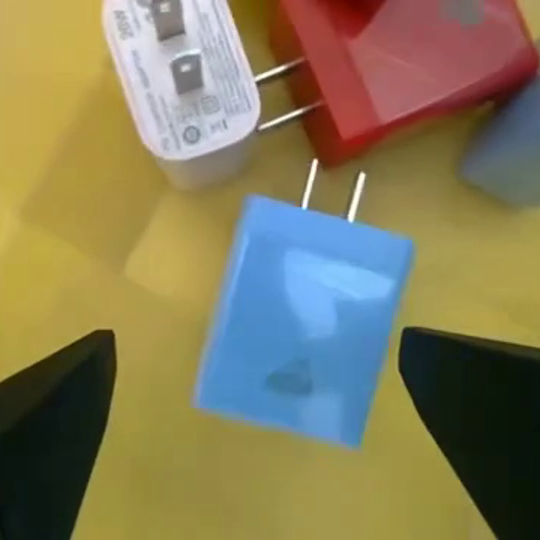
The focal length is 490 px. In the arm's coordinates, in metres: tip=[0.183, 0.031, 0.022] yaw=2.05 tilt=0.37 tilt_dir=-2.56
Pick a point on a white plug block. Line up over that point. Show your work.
White plug block: pixel (177, 87)
Spot straight below the gripper: (262, 343)
Gap right in the picture: about -0.019 m
Gap up in the picture: about 0.057 m
Picture right, in the arm's axes = (cos(yaw), sin(yaw)) = (cos(2.05), sin(2.05)) = (-0.461, 0.887)
Picture up, in the arm's axes = (-sin(yaw), cos(yaw)) = (-0.887, -0.461)
Move = gap right * picture right + gap up * picture up = -0.019 * (-0.461, 0.887) + 0.057 * (-0.887, -0.461) = (-0.042, -0.043) m
New position = tip + move = (0.183, 0.031) + (-0.042, -0.043) = (0.141, -0.012) m
Distance to move = sqrt((-0.042)^2 + (-0.043)^2) = 0.060 m
Lined up before the move (within 0.02 m)? 0.060 >= 0.02, so no
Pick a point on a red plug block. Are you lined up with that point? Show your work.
Red plug block: pixel (410, 63)
Spot straight below the gripper: (262, 343)
Gap right in the picture: about 0.037 m
Gap up in the picture: about 0.069 m
Picture right, in the arm's axes = (cos(yaw), sin(yaw)) = (cos(2.05), sin(2.05)) = (-0.461, 0.887)
Picture up, in the arm's axes = (-sin(yaw), cos(yaw)) = (-0.887, -0.461)
Move = gap right * picture right + gap up * picture up = 0.037 * (-0.461, 0.887) + 0.069 * (-0.887, -0.461) = (-0.078, 0.001) m
New position = tip + move = (0.183, 0.031) + (-0.078, 0.001) = (0.105, 0.032) m
Distance to move = sqrt((-0.078)^2 + 0.001^2) = 0.078 m
Lined up (within 0.02 m)? 0.078 >= 0.02, so no
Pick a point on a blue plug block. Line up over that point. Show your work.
Blue plug block: pixel (303, 324)
Spot straight below the gripper: (262, 343)
Gap right in the picture: about 0.010 m
Gap up in the picture: about 0.005 m
Picture right, in the arm's axes = (cos(yaw), sin(yaw)) = (cos(2.05), sin(2.05)) = (-0.461, 0.887)
Picture up, in the arm's axes = (-sin(yaw), cos(yaw)) = (-0.887, -0.461)
Move = gap right * picture right + gap up * picture up = 0.010 * (-0.461, 0.887) + 0.005 * (-0.887, -0.461) = (-0.009, 0.007) m
New position = tip + move = (0.183, 0.031) + (-0.009, 0.007) = (0.174, 0.038) m
Distance to move = sqrt((-0.009)^2 + 0.007^2) = 0.011 m
Lined up before the move (within 0.02 m)? 0.011 < 0.02, so yes
